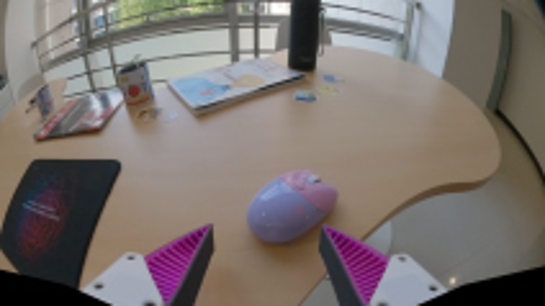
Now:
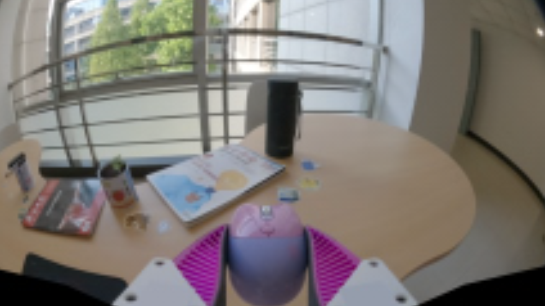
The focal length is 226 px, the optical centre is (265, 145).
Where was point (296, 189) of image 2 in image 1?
[314, 92]
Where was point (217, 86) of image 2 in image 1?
[248, 24]
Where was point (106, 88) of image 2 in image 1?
[136, 31]
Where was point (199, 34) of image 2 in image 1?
out of view
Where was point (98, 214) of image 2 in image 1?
[112, 113]
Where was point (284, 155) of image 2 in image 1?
[306, 68]
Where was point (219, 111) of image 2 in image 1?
[250, 48]
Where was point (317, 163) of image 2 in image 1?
[339, 77]
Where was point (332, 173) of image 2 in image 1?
[354, 87]
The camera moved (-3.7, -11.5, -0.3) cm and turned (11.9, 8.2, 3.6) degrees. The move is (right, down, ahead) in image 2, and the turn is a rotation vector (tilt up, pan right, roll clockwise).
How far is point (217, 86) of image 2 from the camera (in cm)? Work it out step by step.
In image 1: (248, 24)
Lens distortion: too large to triangulate
Depth: about 165.5 cm
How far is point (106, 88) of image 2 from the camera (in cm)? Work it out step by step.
In image 1: (136, 31)
Lens distortion: too large to triangulate
Depth: about 146.9 cm
